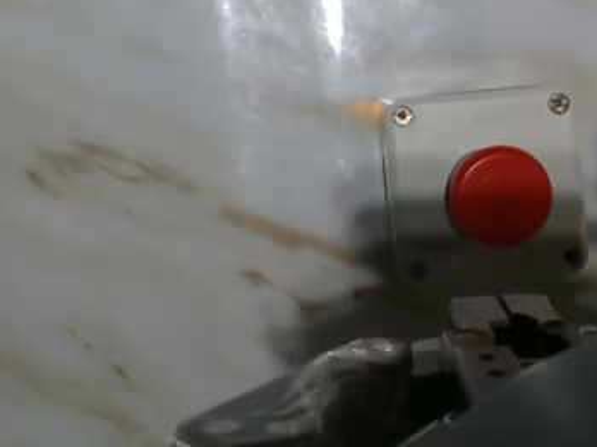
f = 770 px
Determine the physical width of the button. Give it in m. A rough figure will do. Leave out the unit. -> 0.04
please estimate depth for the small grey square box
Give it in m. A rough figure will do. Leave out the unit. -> 0.29
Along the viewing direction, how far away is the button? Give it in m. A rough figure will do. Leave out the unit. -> 0.26
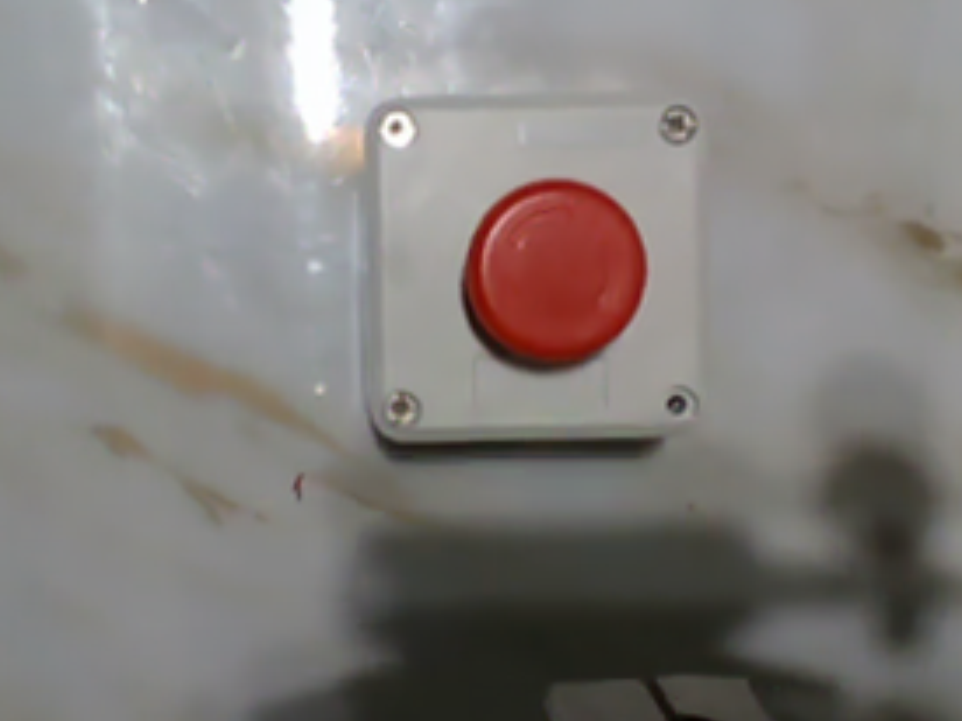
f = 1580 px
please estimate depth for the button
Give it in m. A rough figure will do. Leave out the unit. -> 0.30
